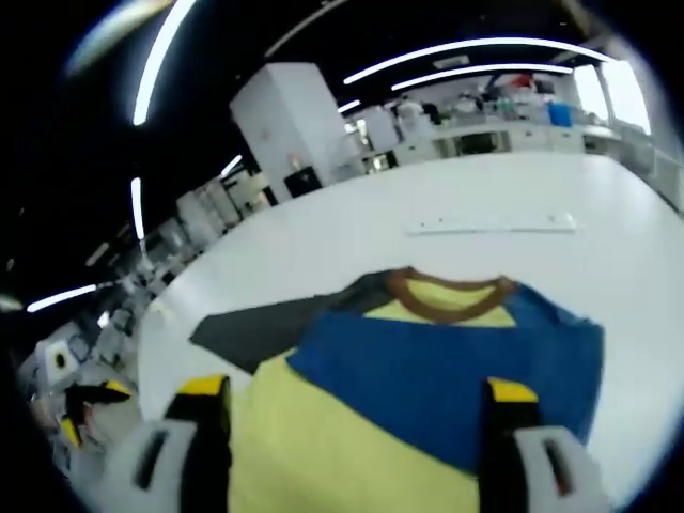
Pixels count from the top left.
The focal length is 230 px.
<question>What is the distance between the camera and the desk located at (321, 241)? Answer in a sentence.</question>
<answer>From the viewpoint of this photo, the desk located at (321, 241) is 0.521 meters away.</answer>
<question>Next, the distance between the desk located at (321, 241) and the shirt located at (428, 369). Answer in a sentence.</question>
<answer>The distance of the desk located at (321, 241) from the shirt located at (428, 369) is about 0.410 meters.</answer>
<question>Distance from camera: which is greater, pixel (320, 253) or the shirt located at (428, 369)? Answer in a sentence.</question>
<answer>Of the two, pixel (320, 253) and the shirt located at (428, 369), the farther is pixel (320, 253).</answer>
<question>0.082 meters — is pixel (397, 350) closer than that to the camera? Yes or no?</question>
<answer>no</answer>
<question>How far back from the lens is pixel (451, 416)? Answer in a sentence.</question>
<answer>Relative to the camera, pixel (451, 416) sits at a depth of 0.129 meters.</answer>
